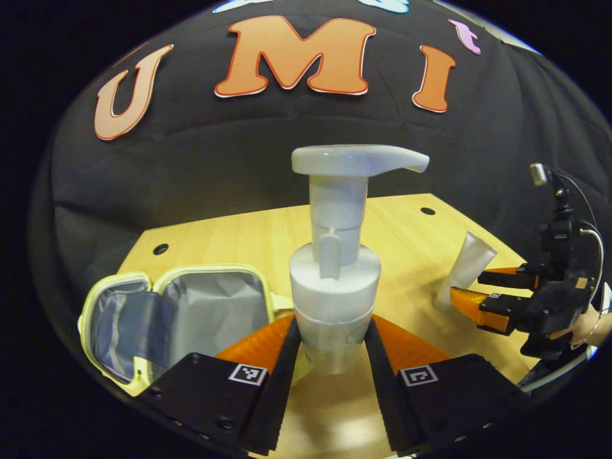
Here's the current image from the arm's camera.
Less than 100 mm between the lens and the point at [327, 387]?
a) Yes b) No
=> b
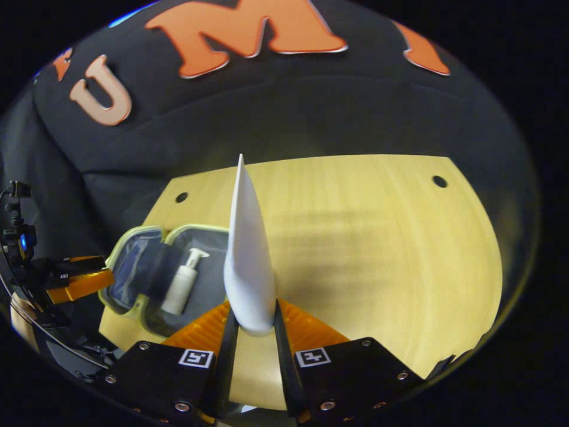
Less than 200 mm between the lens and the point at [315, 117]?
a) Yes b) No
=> b
